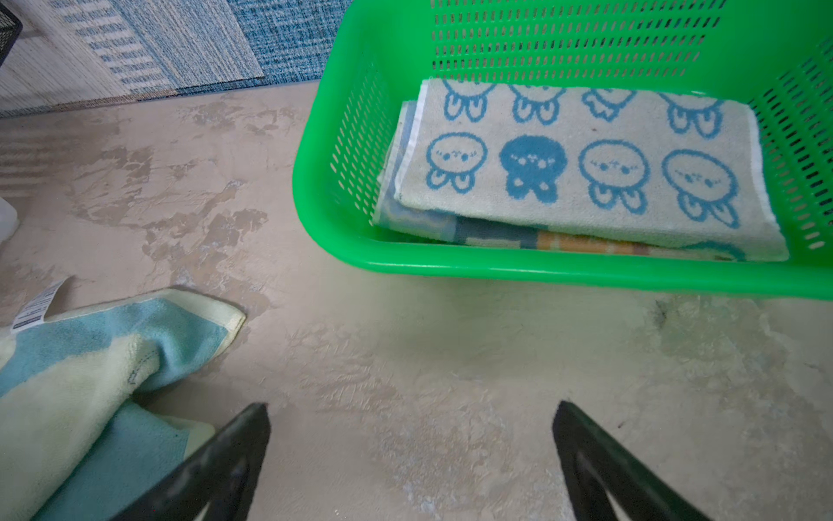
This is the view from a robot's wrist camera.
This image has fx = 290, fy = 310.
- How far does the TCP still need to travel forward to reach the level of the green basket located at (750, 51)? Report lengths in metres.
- 0.227 metres
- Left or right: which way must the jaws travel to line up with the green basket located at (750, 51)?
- right
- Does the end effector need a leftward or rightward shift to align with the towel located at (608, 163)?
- right
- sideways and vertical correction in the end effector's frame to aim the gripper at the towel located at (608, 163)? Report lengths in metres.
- 0.152 metres right, then 0.046 metres up
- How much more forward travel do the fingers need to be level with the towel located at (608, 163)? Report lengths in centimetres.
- 16.5 centimetres
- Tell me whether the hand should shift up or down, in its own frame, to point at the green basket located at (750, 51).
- up
